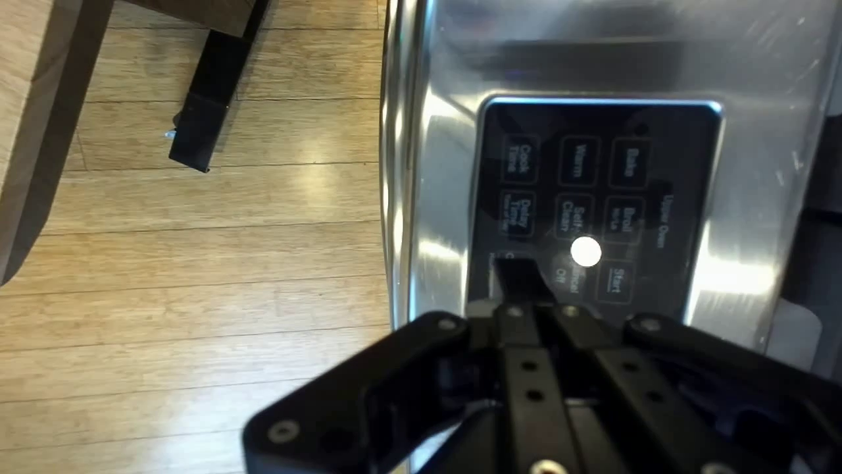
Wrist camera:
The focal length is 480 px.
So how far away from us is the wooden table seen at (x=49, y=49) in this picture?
~0.301 metres.

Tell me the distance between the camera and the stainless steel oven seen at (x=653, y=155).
~0.186 metres.

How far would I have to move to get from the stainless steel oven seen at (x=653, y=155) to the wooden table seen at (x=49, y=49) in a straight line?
~0.352 metres.

